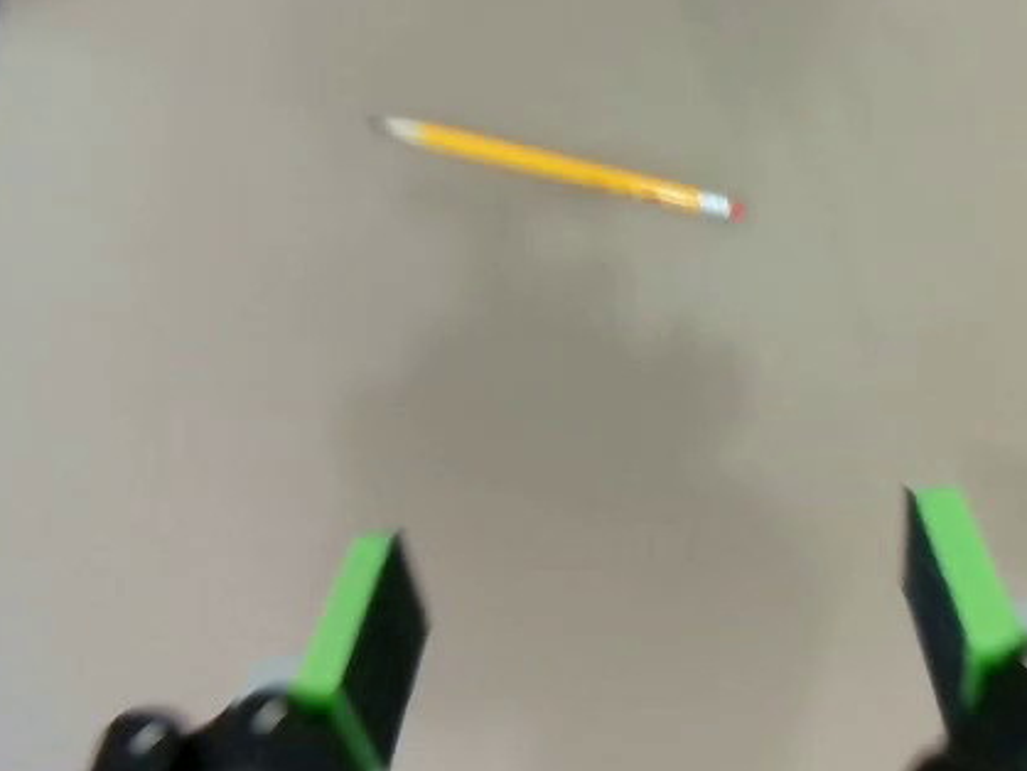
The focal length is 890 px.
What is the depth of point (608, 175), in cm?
36.6
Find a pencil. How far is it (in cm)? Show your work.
Pixel: (421, 133)
Endpoints: (385, 126), (744, 212)
Apparent size = √((744 − 385)² + (212 − 126)²) = 369 px
True size ≈ 15.6 cm
Distance from the camera = focal length × true size ÷ apparent size = 890 × 15.6 ÷ 369 = 37.6 cm
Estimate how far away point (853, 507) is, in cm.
38.6
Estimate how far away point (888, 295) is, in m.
0.381
